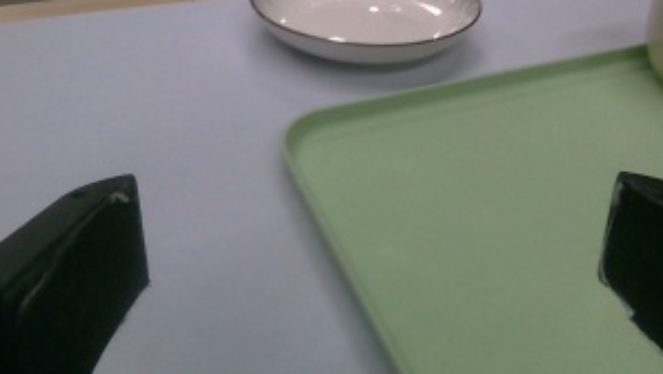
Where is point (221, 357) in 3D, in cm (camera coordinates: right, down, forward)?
(-4.1, 6.3, 18.2)

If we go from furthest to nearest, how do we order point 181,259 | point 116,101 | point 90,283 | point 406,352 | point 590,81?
point 590,81
point 116,101
point 181,259
point 406,352
point 90,283

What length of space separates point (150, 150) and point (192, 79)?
0.08 metres

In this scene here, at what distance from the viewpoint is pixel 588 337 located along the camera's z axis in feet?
0.64

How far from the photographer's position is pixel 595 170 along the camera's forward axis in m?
0.27

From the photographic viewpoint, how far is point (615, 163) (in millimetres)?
277

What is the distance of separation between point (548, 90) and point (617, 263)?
0.897 ft

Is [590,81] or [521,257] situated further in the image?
[590,81]

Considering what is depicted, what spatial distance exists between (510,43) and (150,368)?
1.149 ft

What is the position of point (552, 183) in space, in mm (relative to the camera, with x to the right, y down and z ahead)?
(119, -2, 261)

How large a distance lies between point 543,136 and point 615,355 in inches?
5.50

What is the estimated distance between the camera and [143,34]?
1.209 feet

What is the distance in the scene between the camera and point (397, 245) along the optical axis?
22.4 cm

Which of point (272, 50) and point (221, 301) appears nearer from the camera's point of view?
point (221, 301)

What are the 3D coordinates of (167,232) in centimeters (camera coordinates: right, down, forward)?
(-7.6, 2.1, 22.4)

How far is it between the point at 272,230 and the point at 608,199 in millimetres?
175

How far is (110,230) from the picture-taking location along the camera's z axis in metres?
0.08

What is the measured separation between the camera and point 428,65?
35.4 cm

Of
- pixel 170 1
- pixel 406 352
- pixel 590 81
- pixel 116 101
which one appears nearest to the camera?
pixel 406 352

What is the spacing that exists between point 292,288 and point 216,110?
141 mm

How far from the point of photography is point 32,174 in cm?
24.7

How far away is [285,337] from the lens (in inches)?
7.48

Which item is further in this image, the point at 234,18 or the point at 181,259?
the point at 234,18
